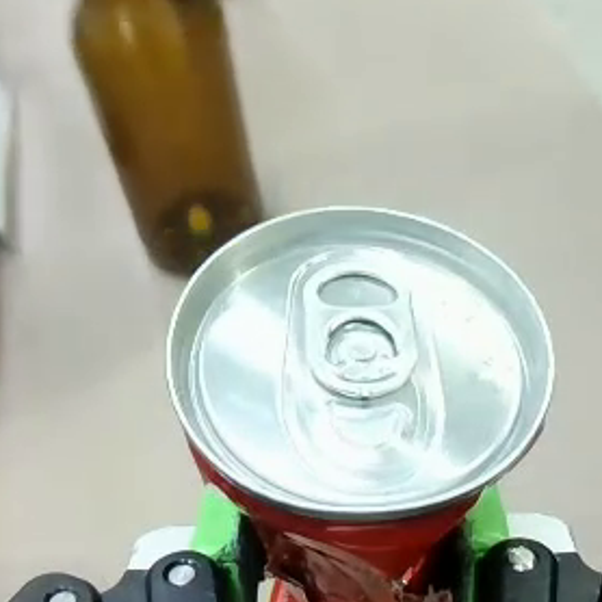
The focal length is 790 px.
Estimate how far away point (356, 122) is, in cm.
37.1
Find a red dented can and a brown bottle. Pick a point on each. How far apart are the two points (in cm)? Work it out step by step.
Red dented can: at (362, 358), depth ≈ 10.7 cm
Brown bottle: at (150, 44), depth ≈ 23.6 cm
Offset in the image plane ≈ 10.7 cm
Depth offset = 23.6 - 10.7 = 12.9 cm
Distance = √(offset in the image plane² + depth offset²) = √(10.7² + 12.9²) = 16.8 cm
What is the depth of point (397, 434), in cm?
10.1
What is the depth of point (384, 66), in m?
0.396
